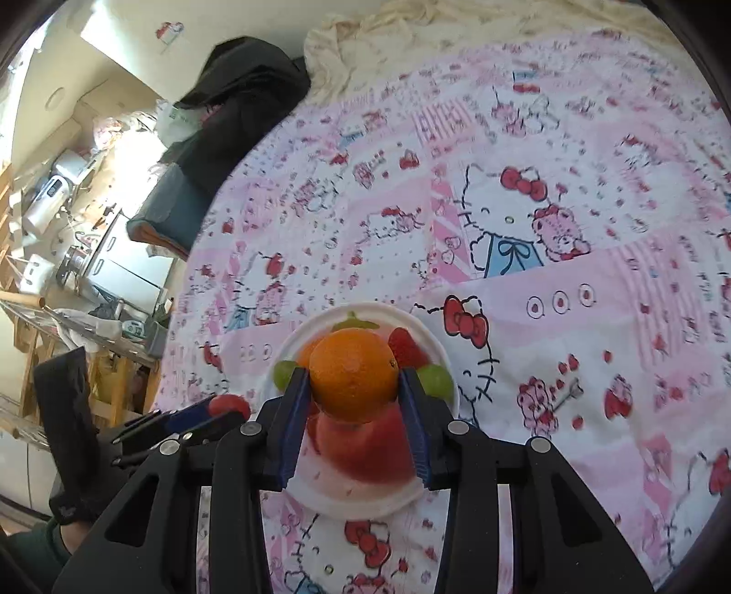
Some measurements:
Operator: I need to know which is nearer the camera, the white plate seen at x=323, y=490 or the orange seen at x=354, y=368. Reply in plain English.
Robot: In this photo, of the white plate seen at x=323, y=490 and the orange seen at x=354, y=368, the one closer to the camera is the orange.
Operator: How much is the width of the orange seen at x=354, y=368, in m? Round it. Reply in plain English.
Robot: The orange seen at x=354, y=368 is roughly 0.04 m across.
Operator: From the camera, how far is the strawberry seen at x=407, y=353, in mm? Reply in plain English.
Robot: The distance from the camera to the strawberry seen at x=407, y=353 is 207 mm.
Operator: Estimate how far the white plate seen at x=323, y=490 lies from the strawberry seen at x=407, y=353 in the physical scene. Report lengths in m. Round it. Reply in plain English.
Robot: The actual distance between the strawberry seen at x=407, y=353 and the white plate seen at x=323, y=490 is close to 0.15 m.
